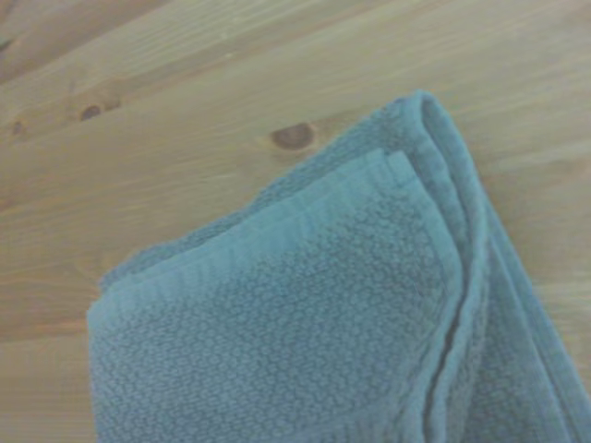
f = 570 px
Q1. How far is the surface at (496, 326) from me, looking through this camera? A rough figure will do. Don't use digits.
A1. Twenty-one centimetres.

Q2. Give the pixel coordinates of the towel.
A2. (305, 323)

